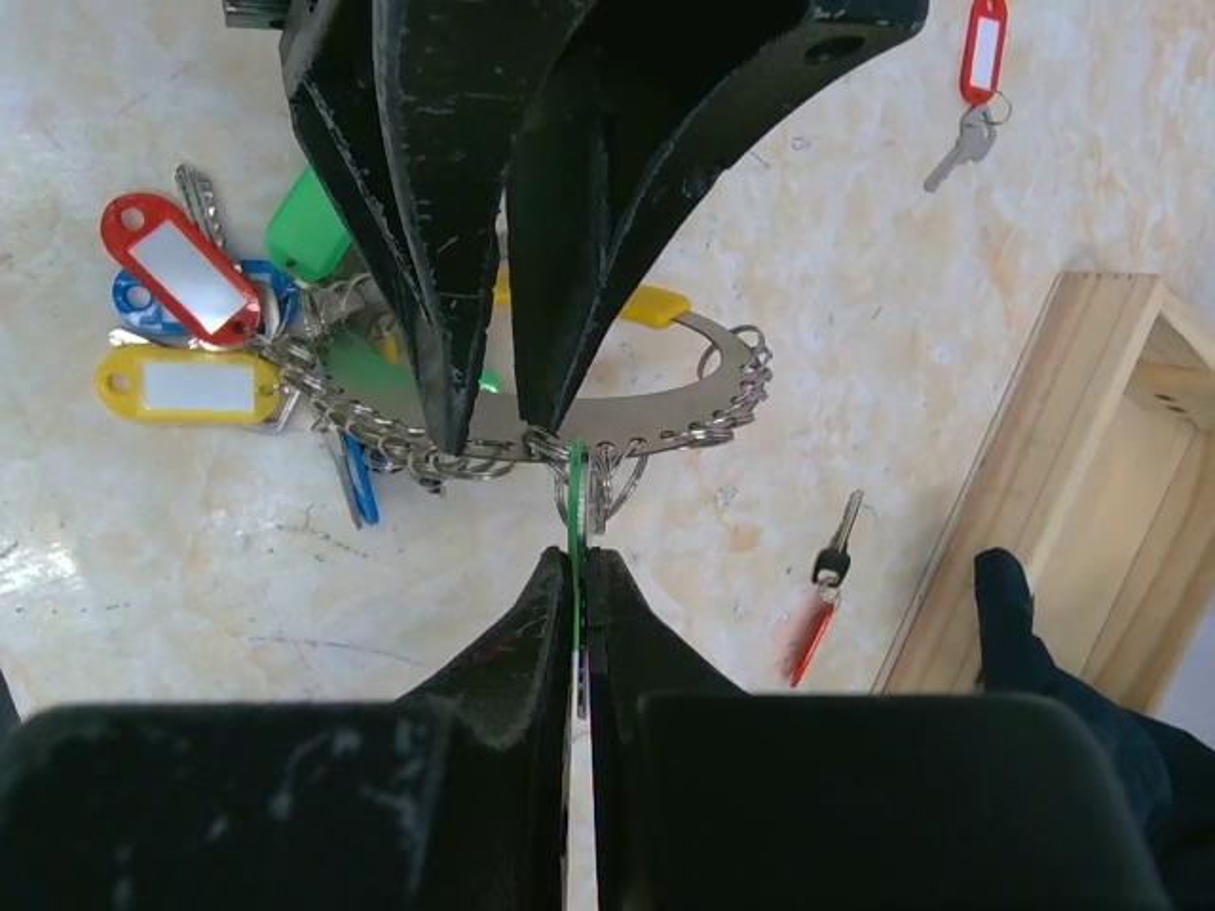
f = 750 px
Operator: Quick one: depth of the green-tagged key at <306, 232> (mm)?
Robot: It's about 219 mm away.
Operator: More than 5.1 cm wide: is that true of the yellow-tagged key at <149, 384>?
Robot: no
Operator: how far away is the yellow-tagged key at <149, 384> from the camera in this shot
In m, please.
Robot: The camera is 0.216 m from the yellow-tagged key at <149, 384>.
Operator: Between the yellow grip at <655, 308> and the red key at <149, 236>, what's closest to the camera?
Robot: The red key, I think.
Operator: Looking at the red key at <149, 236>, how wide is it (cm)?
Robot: Approximately 2.1 cm.
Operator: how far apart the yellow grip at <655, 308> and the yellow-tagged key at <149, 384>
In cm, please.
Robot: About 15.7 cm apart.
